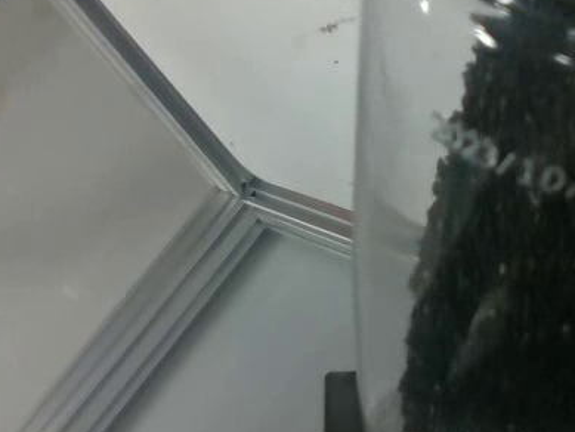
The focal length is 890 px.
Operator: camera to the surface at x=231, y=212 longer than camera to the surface at x=132, y=150?
Robot: No.
Operator: If you measured from the camera, would the surface at x=12, y=302 or the surface at x=204, y=380 be closer? Use a full sentence.
Robot: In this photo, of the surface at x=12, y=302 and the surface at x=204, y=380, the one closer to the camera is the surface at x=204, y=380.
Operator: From where this photo was taken, how far away is the surface at x=283, y=419? Report lengths in centimetres. Use a full sentence.
Robot: The range from the camera to the surface at x=283, y=419 is 89.5 cm.
Operator: I need the actual distance from the surface at x=24, y=342 to the surface at x=204, y=380, not the on-screen one. Report lengths in centimetres. Use a full sentence.
Robot: The surface at x=24, y=342 and the surface at x=204, y=380 are 35.8 cm apart.
Operator: Estimate the distance between the camera and the surface at x=24, y=342. Report lengths in centimetres. Use a full sentence.
Robot: The image puts the surface at x=24, y=342 at a depth of 123.1 cm.
Operator: need distance the surface at x=132, y=150 to the surface at x=231, y=212
Report lengths in centimetres. Use a full sentence.
Robot: Measured point to point, the surface at x=132, y=150 and the surface at x=231, y=212 are 39.4 cm apart.
Operator: Camera-to-surface at x=175, y=305 range? Report lengths in centimetres. Use a full sentence.
Robot: From where the picture was taken, the surface at x=175, y=305 is about 105.1 cm away.
